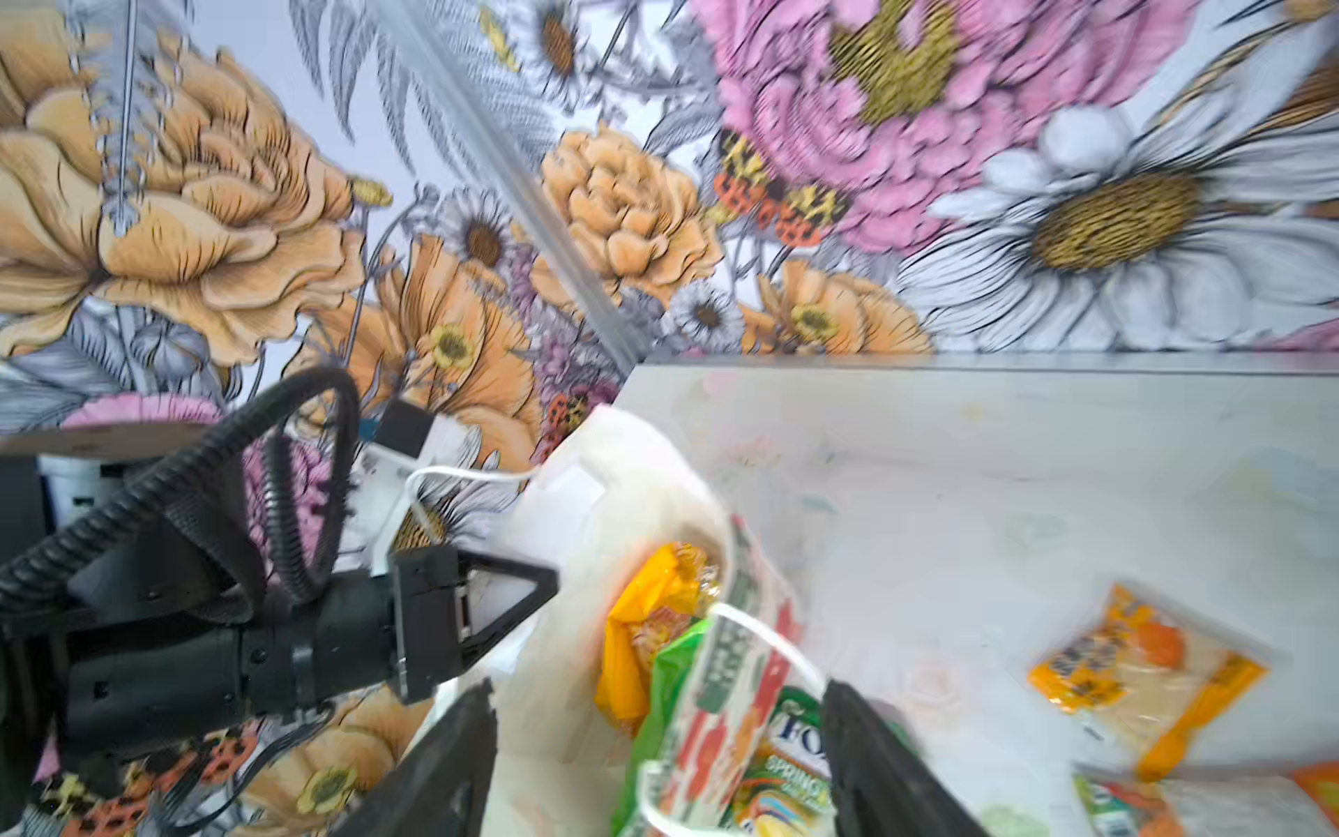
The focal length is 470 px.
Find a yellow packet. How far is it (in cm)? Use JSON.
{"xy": [1146, 675], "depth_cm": 30.8}
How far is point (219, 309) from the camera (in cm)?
46.3
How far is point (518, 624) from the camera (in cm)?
28.8
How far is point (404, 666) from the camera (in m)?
0.214
